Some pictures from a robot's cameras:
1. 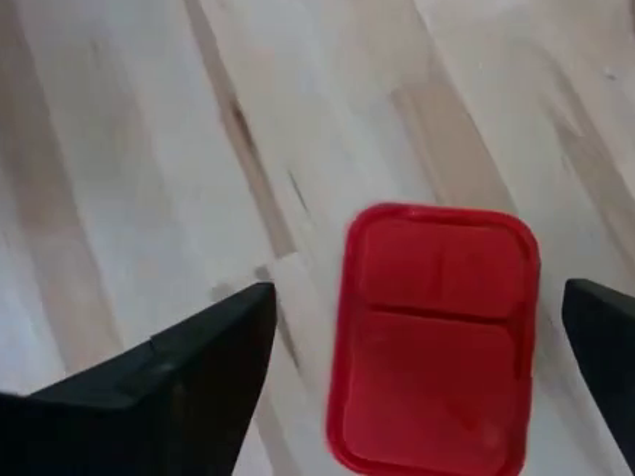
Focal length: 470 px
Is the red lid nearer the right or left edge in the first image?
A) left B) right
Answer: B
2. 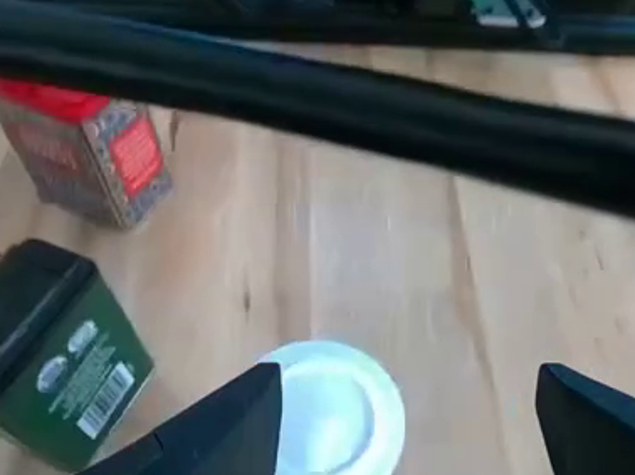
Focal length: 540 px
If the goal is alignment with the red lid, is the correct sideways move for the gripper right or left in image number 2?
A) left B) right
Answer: A
